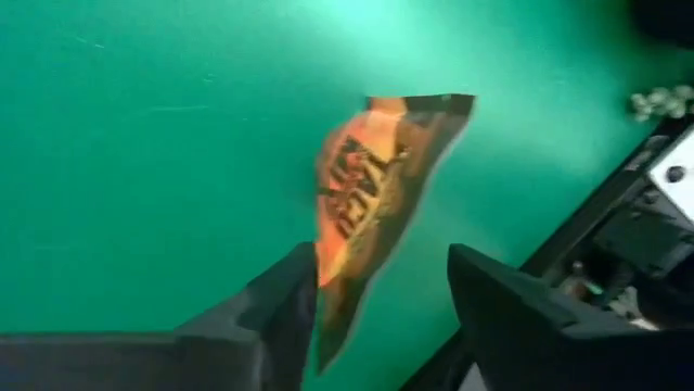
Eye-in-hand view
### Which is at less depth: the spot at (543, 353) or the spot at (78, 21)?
The closer one is the spot at (543, 353).

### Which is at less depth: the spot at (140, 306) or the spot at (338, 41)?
The closer one is the spot at (338, 41).

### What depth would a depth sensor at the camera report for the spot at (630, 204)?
20.0 cm.

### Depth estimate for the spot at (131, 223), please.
20.1 cm, roughly.

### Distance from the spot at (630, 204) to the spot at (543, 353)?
Straight line: 18.7 cm.

